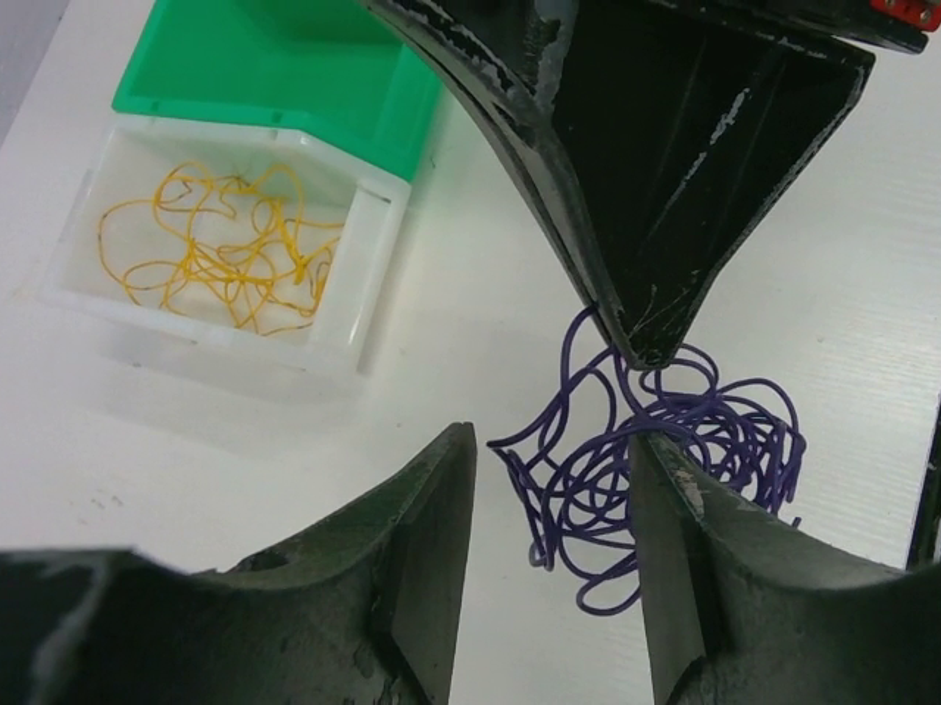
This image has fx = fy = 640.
jaw tips to the green tray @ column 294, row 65 forward along the approach axis: 37 cm
lateral move to align with the green tray: Left: 18 cm
